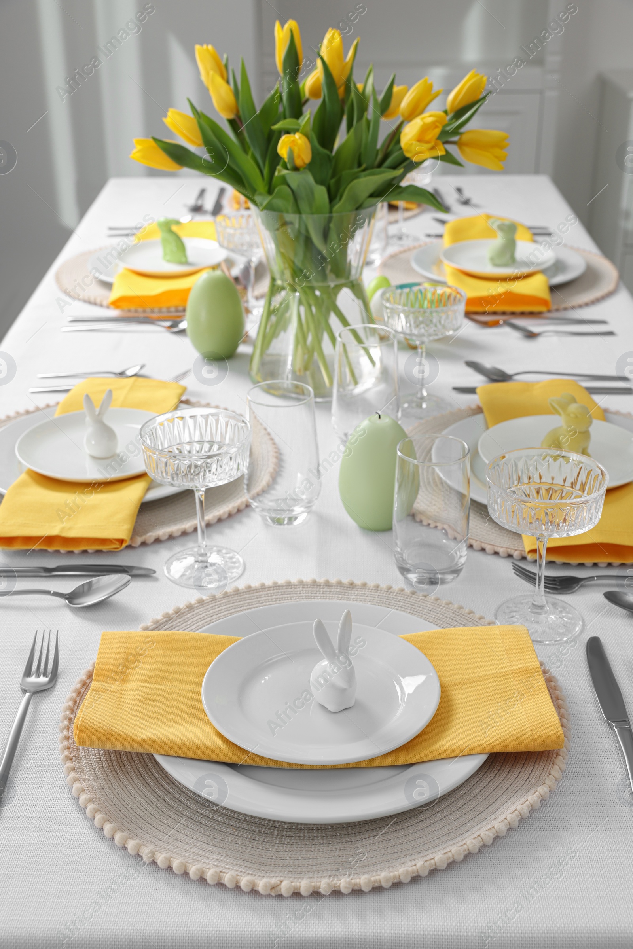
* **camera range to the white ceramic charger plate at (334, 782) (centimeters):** 95.7
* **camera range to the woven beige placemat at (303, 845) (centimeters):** 92.3
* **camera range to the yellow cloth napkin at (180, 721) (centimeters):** 99.1
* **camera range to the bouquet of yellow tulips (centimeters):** 143.5
